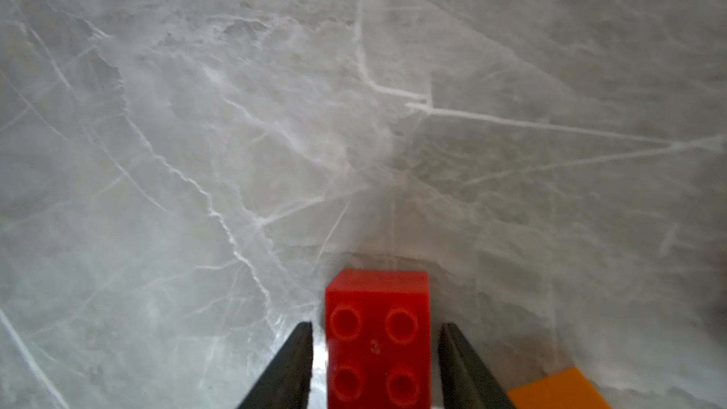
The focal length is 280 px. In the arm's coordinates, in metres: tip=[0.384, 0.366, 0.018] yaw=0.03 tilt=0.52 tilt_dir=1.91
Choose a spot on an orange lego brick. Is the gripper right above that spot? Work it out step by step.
Orange lego brick: at (560, 402)
Spot straight below the gripper: (377, 339)
Offset right in the picture ≈ 0.057 m
Offset up in the picture ≈ -0.012 m
Picture right, in the arm's axes = (cos(yaw), sin(yaw)) = (cos(0.03), sin(0.03)) = (1.000, 0.030)
Picture up, in the arm's axes = (-sin(yaw), cos(yaw)) = (-0.030, 1.000)
Move = offset right × picture right + offset up × picture up = 0.057 × (1.000, 0.030) + (-0.012) × (-0.030, 1.000) = (0.057, -0.010) m
Goal = tip + move = (0.384, 0.366) + (0.057, -0.010) = (0.441, 0.356) m
Length of the move = √(0.057² + (-0.010)²) = 0.058 m
Lined up (within 0.02 m)? 0.058 ≥ 0.02, so no
